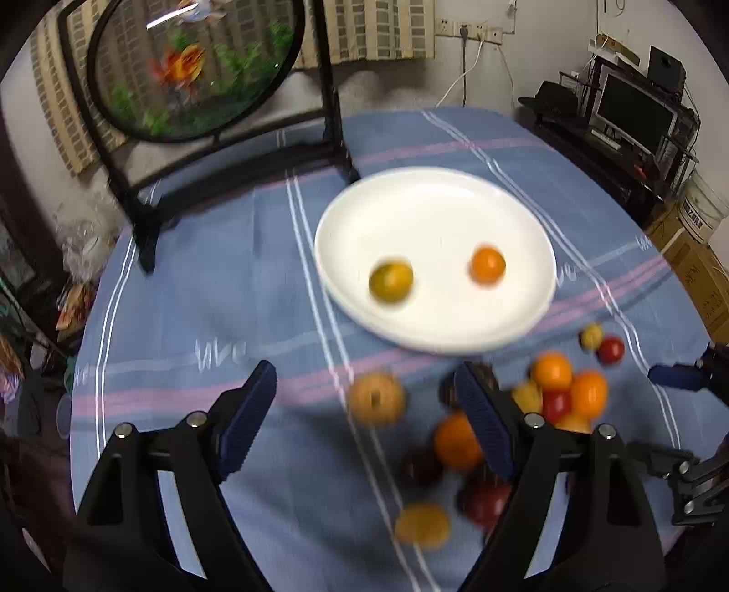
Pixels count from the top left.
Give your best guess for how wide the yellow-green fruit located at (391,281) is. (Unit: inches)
Approximately 1.5 in
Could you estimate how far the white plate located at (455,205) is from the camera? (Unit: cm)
Approximately 33.3 cm
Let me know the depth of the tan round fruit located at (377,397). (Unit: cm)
Approximately 19.2 cm
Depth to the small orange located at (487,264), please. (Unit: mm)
Approximately 251 mm
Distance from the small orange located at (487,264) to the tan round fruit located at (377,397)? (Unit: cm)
Approximately 16.1 cm
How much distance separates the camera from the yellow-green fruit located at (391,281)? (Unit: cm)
Approximately 23.5 cm
